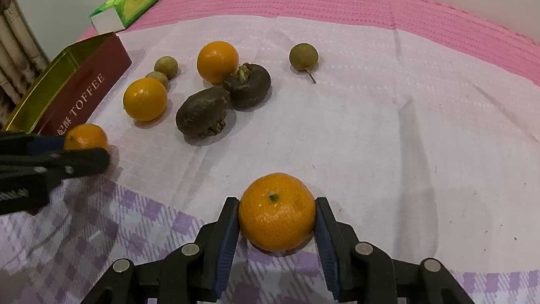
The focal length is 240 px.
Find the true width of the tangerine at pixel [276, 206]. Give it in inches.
1.4 in

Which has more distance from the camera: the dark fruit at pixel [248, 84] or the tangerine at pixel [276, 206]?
the dark fruit

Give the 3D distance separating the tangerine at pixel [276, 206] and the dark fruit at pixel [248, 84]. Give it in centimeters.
9.5 cm

